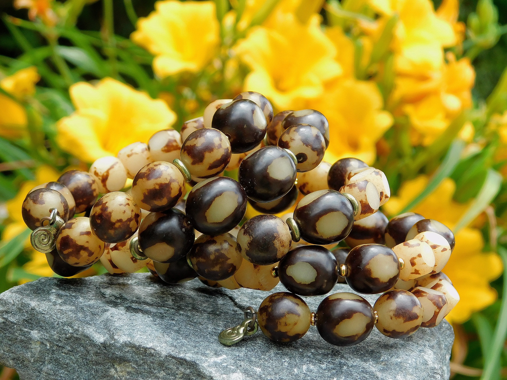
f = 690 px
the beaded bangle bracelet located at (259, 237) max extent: 0.092 metres
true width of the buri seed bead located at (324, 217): 0.012 metres
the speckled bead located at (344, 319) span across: 0.012 metres
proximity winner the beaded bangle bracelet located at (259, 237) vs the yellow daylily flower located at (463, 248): The beaded bangle bracelet
